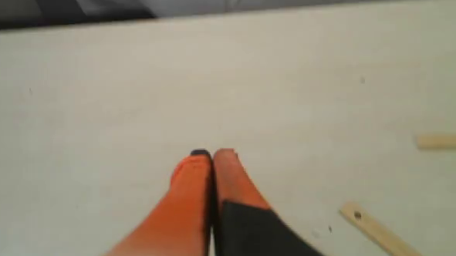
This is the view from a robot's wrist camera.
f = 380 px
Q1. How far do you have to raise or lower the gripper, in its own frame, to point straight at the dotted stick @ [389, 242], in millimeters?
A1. down 224 mm

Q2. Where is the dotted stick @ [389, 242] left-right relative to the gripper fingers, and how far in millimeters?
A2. right 180 mm

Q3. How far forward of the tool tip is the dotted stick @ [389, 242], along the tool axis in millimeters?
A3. 204 mm

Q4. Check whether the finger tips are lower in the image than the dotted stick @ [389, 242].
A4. no

